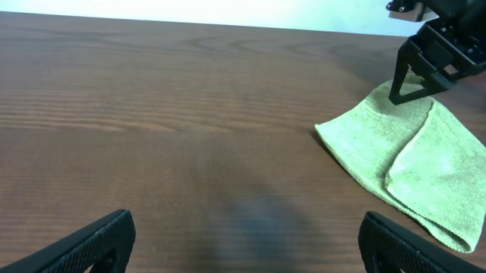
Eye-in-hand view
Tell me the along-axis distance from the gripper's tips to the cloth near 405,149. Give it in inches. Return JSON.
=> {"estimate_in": 8.3}
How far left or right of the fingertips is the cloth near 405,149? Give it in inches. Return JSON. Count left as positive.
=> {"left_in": -8.3}
